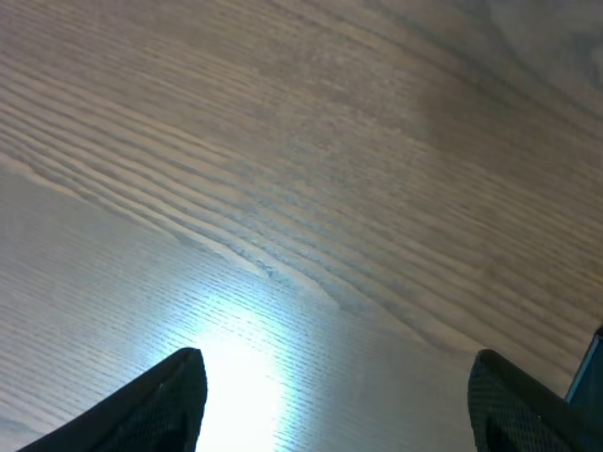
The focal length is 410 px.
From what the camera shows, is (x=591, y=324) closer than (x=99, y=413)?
No

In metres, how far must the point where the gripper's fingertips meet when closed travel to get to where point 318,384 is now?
0.242

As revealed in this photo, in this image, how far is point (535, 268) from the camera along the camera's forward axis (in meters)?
0.296

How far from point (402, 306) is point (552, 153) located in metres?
0.161

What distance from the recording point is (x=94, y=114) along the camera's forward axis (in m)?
0.329

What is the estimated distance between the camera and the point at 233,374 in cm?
32.7

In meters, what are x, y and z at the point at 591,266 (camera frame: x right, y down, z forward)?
(0.220, 0.031, 0.291)

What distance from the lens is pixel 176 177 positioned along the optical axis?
32.4cm

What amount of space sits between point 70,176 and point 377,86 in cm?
24.9

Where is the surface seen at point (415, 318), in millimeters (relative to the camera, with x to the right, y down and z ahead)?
(88, 71, 308)

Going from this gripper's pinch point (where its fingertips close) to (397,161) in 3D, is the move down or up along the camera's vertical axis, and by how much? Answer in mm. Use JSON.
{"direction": "up", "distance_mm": 83}

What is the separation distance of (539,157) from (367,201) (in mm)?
133

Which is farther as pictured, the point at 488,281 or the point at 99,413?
the point at 488,281

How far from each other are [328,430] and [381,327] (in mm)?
93

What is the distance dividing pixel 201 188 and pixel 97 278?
0.110 metres

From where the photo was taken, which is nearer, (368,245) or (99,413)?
(99,413)

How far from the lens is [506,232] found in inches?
11.71

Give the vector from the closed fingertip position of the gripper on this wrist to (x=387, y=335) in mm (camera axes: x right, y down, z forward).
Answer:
(60, 51, 216)

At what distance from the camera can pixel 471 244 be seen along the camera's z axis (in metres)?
0.301

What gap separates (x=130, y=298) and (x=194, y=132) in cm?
14.0

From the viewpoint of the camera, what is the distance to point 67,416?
34.4 cm

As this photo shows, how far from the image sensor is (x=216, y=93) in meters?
0.318

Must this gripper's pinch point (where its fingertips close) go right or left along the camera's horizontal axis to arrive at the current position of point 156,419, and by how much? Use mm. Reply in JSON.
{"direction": "left", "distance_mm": 32}

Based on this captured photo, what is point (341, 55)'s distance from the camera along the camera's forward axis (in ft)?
1.004

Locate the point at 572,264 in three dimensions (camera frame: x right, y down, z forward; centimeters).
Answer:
(20.6, 2.9, 29.3)
